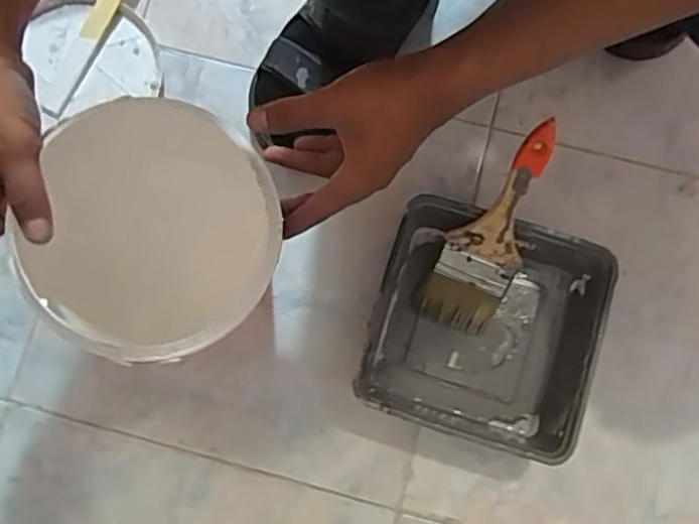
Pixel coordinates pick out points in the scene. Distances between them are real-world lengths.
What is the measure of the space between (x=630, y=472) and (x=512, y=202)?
289 mm

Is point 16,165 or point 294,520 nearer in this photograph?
point 16,165

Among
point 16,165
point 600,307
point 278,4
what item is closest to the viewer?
point 16,165

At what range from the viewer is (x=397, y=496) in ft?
1.918

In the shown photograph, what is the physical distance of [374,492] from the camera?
0.585 meters

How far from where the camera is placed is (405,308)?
2.026 feet

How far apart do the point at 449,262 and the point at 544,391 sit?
6.14 inches

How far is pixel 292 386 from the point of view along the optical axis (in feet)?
1.975

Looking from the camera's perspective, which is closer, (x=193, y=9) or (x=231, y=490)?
(x=231, y=490)

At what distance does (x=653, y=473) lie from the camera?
0.588m

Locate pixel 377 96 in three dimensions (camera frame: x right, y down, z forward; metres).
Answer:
(0.018, -0.107, 0.399)

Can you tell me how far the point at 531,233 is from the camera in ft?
1.827

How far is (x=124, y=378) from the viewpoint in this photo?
0.605m

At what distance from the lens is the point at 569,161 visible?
64.6 centimetres

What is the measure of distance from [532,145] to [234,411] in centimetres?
37.0

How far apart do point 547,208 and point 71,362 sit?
19.88 inches

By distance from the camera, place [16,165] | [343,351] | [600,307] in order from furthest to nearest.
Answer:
[343,351] > [600,307] > [16,165]

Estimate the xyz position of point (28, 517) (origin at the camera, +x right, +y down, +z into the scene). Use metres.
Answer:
(-0.302, 0.240, 0.580)

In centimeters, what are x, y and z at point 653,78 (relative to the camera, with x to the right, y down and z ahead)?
(31.8, -19.2, 64.5)

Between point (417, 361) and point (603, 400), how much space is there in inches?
7.48

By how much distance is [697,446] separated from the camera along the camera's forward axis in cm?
58.8

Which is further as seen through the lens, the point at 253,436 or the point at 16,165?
the point at 253,436

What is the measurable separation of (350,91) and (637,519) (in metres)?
0.478
